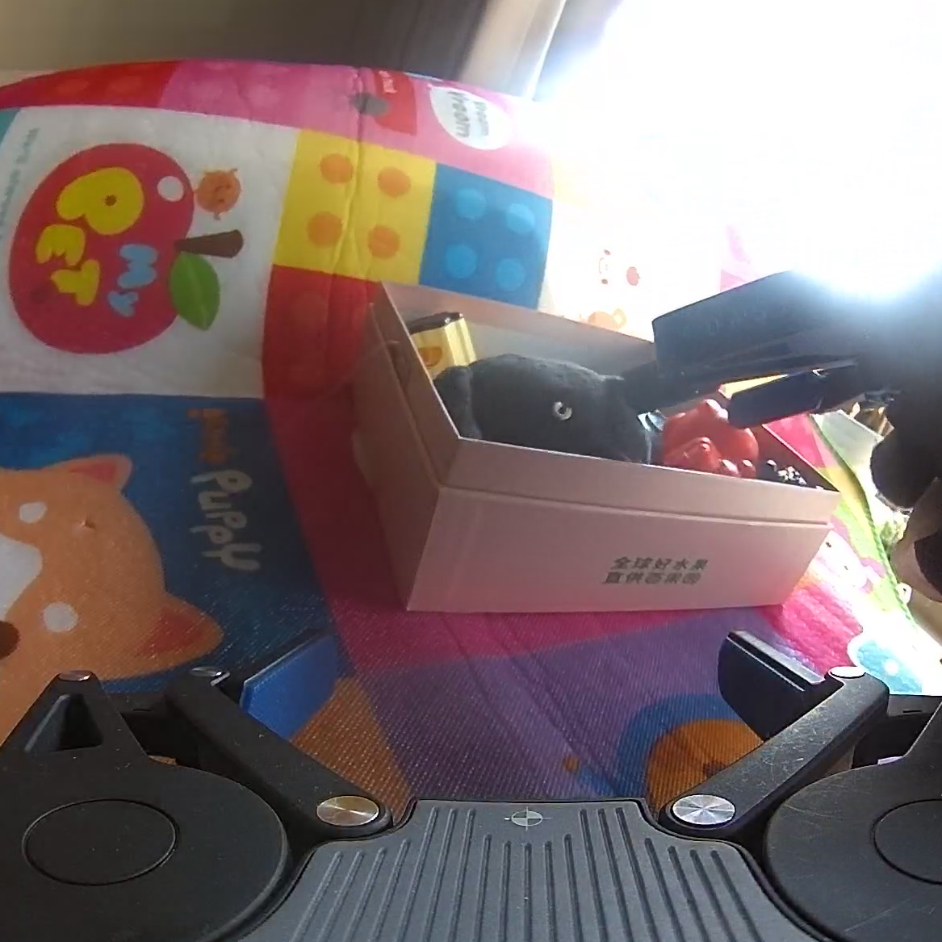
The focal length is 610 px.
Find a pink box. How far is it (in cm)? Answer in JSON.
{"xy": [488, 526], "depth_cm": 19.4}
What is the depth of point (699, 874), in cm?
5.0
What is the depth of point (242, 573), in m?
0.192
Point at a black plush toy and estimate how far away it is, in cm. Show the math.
Location: (511, 399)
Edge pixels: (436, 387), (639, 419)
Apparent size = √((639 − 436)² + (419 − 387)²) = 206 px
Physical size ≈ 7.9 cm
Depth = focal length × physical size / apparent size = 610 × 7.9 / 206 = 23.4 cm
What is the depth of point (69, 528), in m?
0.174
